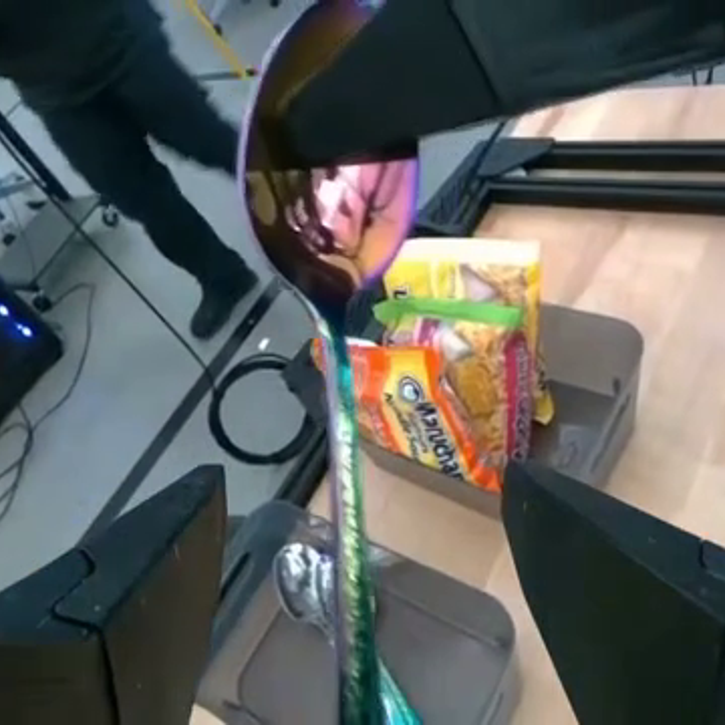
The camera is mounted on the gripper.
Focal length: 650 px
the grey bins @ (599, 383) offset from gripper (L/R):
right by 21 cm
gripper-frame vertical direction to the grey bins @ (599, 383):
down
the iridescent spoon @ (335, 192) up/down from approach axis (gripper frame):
up by 5 cm
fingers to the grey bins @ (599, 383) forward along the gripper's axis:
35 cm
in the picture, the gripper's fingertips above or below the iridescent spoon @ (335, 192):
below
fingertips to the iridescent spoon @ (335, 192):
5 cm
